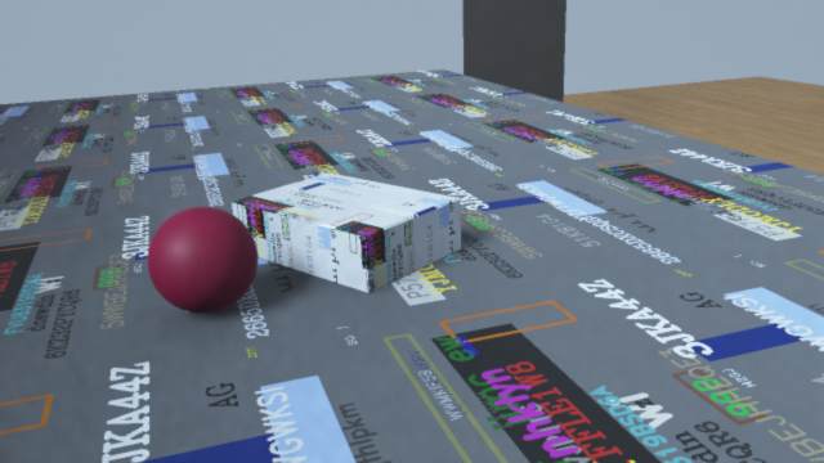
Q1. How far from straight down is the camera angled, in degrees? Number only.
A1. 71

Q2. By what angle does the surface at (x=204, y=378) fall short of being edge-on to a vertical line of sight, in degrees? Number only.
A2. 90

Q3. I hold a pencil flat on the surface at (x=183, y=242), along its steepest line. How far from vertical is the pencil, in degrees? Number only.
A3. 39

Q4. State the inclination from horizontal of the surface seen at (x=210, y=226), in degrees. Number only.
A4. 36

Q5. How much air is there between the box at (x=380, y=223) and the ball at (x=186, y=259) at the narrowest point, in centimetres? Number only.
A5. 2.5

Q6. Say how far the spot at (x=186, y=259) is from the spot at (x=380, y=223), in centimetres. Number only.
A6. 7.7

